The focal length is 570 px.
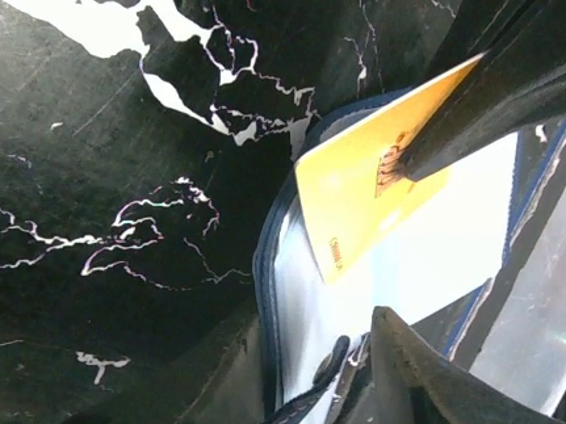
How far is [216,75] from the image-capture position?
0.457 feet

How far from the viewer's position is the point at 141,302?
0.15 metres

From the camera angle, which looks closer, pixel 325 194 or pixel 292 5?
pixel 325 194

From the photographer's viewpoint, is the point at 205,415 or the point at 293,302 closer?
the point at 205,415

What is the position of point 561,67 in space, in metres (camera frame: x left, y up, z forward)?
(-0.050, 0.026, 0.099)

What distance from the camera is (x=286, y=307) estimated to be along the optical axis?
0.15 metres

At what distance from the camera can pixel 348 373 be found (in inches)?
9.84

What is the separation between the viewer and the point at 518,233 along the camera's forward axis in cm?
33.0

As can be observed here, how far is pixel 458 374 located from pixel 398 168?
0.218 ft

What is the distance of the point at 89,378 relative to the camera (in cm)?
14.4

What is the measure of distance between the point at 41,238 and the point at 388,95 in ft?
0.38

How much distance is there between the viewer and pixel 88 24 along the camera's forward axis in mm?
114

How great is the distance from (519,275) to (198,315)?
27.8 centimetres

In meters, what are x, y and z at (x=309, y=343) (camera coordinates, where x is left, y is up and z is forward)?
(-0.008, -0.038, 0.164)

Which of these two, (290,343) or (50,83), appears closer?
(50,83)

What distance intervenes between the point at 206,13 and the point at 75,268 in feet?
0.21

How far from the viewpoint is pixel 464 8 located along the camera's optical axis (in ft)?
0.36

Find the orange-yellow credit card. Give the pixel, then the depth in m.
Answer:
[361, 183], 0.136 m
